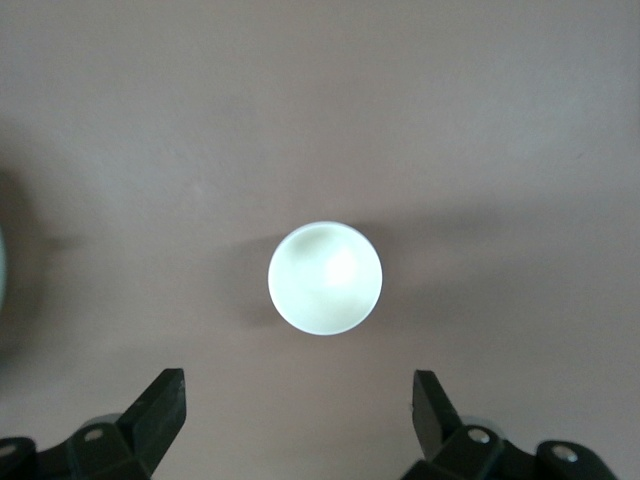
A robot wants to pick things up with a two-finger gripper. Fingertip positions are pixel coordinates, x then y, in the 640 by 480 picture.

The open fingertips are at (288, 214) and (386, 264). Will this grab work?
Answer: Yes

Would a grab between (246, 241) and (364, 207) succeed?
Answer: No

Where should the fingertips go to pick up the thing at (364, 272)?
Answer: [[261, 278], [373, 239]]

